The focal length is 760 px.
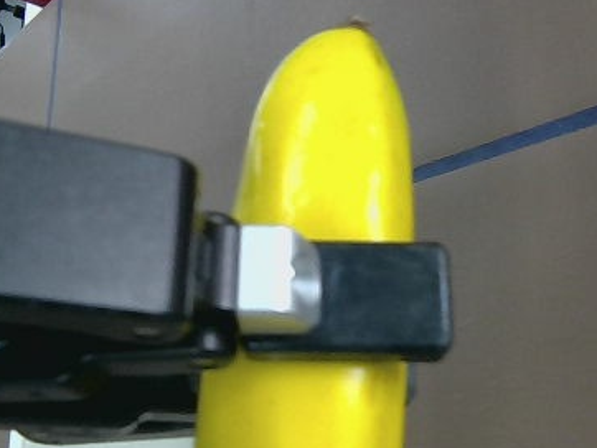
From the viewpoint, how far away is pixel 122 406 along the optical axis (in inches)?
6.48

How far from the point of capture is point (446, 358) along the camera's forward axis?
42.6 cm

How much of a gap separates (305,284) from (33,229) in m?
0.044

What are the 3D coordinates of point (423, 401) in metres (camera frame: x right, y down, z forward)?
(0.072, 0.103, 0.435)

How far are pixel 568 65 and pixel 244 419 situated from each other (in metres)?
0.336

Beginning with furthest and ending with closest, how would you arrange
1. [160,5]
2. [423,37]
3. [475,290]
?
[160,5], [423,37], [475,290]

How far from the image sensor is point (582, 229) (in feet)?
1.255

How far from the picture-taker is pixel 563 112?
1.332 ft

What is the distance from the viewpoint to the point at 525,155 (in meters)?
0.418

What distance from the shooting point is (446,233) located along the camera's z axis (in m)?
0.449

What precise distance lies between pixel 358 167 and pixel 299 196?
1.4cm

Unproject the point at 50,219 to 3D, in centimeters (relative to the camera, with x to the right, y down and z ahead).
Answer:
(-3.6, 0.0, 11.2)

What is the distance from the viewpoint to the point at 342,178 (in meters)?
0.154

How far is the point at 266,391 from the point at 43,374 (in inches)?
1.55

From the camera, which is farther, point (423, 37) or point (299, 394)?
point (423, 37)

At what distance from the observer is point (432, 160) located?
46.8 cm

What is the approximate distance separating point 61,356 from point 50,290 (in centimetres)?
2.8

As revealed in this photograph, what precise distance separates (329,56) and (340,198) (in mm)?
53

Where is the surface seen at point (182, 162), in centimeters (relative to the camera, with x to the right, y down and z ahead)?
(-1.8, -1.0, 12.2)

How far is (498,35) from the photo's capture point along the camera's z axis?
450 millimetres

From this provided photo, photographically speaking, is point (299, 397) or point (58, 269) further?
point (299, 397)

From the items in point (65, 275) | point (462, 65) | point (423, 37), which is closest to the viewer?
point (65, 275)

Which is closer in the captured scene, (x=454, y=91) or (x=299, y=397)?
(x=299, y=397)
